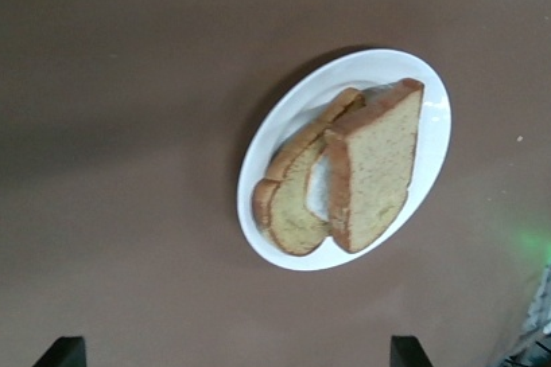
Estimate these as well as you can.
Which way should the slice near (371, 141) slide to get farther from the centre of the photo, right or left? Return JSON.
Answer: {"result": "right"}
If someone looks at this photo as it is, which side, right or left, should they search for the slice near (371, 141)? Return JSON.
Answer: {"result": "right"}
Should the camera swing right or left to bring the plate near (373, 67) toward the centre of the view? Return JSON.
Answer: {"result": "right"}
